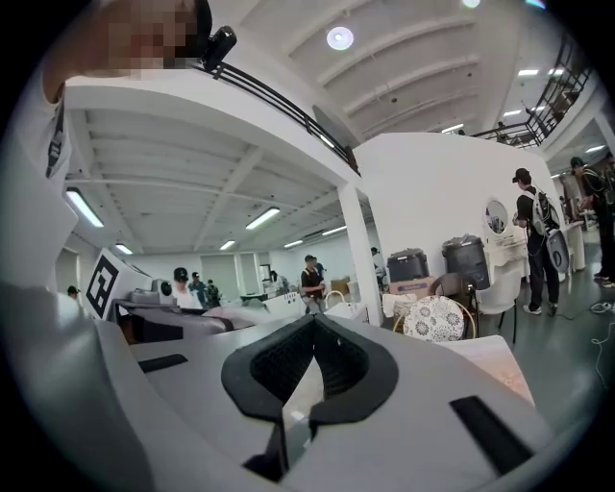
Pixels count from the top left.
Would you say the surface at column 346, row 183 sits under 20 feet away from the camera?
Yes
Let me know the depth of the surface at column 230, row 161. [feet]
5.1 feet
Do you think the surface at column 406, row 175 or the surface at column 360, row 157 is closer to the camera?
The surface at column 406, row 175
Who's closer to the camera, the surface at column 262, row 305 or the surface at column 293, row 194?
The surface at column 293, row 194
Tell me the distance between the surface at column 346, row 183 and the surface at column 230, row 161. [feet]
5.6 feet
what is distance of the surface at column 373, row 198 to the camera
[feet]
9.1 feet
